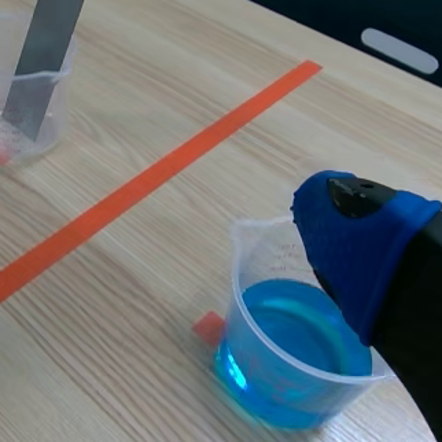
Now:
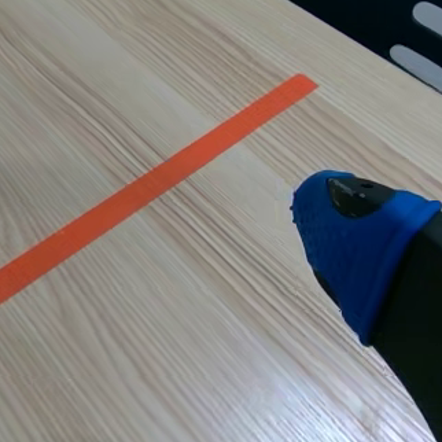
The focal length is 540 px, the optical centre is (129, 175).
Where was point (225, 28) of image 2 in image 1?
[246, 33]
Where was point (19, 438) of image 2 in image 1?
[188, 276]
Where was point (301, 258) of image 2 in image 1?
[345, 165]
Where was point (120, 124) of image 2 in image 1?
[190, 90]
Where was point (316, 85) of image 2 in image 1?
[321, 67]
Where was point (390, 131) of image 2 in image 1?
[380, 93]
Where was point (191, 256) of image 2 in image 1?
[270, 166]
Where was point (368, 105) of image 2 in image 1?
[360, 78]
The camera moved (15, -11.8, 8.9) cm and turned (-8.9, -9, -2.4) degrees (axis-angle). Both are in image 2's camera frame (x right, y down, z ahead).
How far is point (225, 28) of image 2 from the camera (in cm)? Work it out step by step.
Match in image 1: (246, 33)
Lens distortion: small
Without the rotation = (246, 33) rotated by (8.9, 9, 2.4) degrees = (357, -64)
Shift in x = 357 - 225 = 132 px
Pixels from centre = 357 - 129 = 228 px
Depth = (focal length · move right - pixels from centre · move ahead) / shift = (540 · 15 - 228 · 8.9) / 132 = (8100 - 2029.2) / 132 = 6070.8 / 132 = 46.0 cm
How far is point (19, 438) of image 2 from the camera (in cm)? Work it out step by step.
Match in image 1: (188, 276)
Lens distortion: small
Without the rotation = (188, 276) rotated by (8.9, 9, 2.4) degrees = (272, 197)
Shift in x = 272 - 19 = 253 px
Pixels from centre = 272 - 129 = 143 px
Depth = (focal length · move right - pixels from centre · move ahead) / shift = (540 · 15 - 143 · 8.9) / 253 = (8100 - 1272.7) / 253 = 6827.3 / 253 = 27.0 cm
